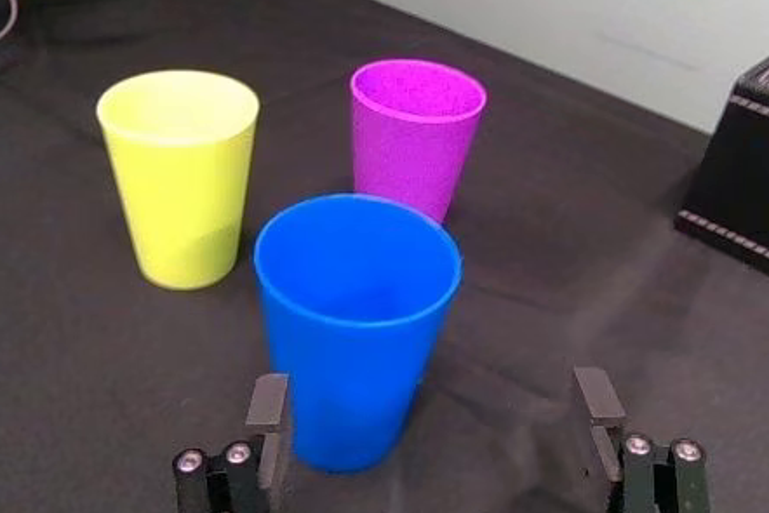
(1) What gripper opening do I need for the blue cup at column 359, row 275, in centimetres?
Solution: 5.4 centimetres
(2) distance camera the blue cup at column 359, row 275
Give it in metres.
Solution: 0.252 metres
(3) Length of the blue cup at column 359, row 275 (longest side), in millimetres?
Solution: 90 millimetres
